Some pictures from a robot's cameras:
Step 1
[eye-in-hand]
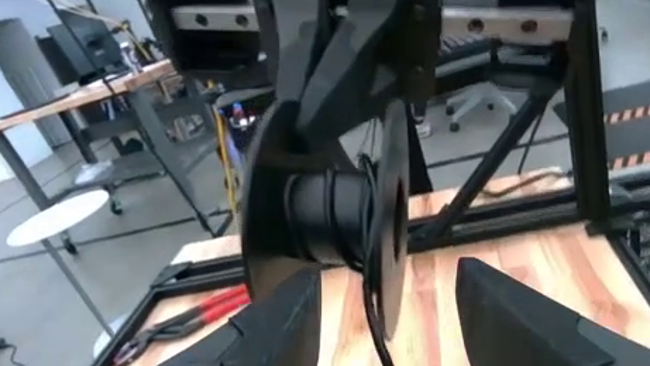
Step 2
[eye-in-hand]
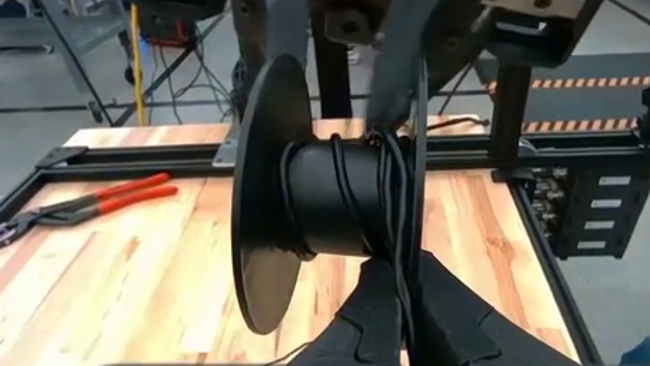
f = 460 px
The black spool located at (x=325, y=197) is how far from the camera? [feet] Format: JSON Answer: {"estimate_ft": 0.4}
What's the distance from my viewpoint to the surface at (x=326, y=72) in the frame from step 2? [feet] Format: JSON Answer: {"estimate_ft": 3.6}
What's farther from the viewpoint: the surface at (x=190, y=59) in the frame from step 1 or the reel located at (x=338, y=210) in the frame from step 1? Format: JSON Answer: {"estimate": "surface at (x=190, y=59) in the frame from step 1"}
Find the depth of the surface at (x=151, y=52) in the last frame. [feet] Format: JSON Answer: {"estimate_ft": 11.7}
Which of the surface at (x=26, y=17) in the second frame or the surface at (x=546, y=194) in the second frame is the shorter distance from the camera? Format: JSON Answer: {"estimate": "surface at (x=546, y=194) in the second frame"}
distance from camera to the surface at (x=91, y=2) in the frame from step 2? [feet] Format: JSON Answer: {"estimate_ft": 10.4}
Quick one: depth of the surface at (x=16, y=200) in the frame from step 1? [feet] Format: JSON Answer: {"estimate_ft": 16.1}
